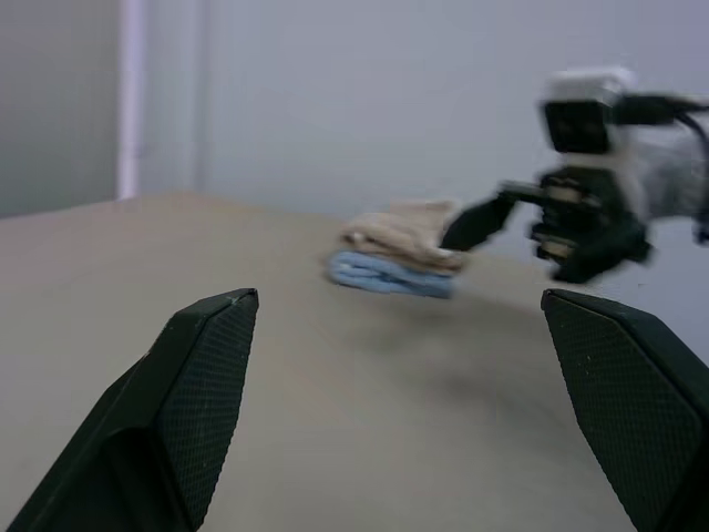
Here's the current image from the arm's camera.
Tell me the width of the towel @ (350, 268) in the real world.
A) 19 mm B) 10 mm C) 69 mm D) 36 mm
D
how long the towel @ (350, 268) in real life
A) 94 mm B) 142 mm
B
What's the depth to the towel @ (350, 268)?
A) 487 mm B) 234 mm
A
